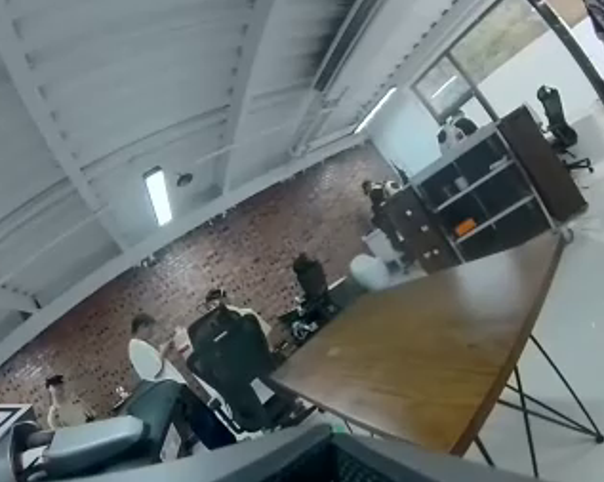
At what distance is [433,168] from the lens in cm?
191.5

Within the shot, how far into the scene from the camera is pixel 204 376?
4.796ft

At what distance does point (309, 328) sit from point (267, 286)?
1.603 m

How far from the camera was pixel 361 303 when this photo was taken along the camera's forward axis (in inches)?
45.68

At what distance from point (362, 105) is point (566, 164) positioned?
3.226 meters

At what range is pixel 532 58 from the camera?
2849 mm

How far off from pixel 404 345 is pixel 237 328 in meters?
1.216

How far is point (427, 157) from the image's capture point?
4.640 meters

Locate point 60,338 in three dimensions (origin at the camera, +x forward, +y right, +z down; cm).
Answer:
(290.2, -304.5, 109.1)

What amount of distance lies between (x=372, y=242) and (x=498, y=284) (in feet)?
13.773

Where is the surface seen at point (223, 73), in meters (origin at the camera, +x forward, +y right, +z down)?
(2.352, -0.682, -1.458)

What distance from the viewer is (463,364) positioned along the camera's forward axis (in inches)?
14.68

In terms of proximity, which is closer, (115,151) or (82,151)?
(82,151)

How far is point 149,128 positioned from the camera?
2.345 m

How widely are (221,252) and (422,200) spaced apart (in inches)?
110.33

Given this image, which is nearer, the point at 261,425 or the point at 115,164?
the point at 261,425

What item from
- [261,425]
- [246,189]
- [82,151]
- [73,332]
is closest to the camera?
[261,425]

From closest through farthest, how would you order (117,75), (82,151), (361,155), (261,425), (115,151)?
(261,425)
(117,75)
(82,151)
(115,151)
(361,155)

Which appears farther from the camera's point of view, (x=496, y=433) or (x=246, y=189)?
(x=246, y=189)

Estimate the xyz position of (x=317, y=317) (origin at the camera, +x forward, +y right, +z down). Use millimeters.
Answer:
(2478, 131, 674)

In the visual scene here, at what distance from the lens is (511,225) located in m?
2.006

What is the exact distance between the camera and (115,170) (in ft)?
8.073

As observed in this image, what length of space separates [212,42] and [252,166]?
2288mm
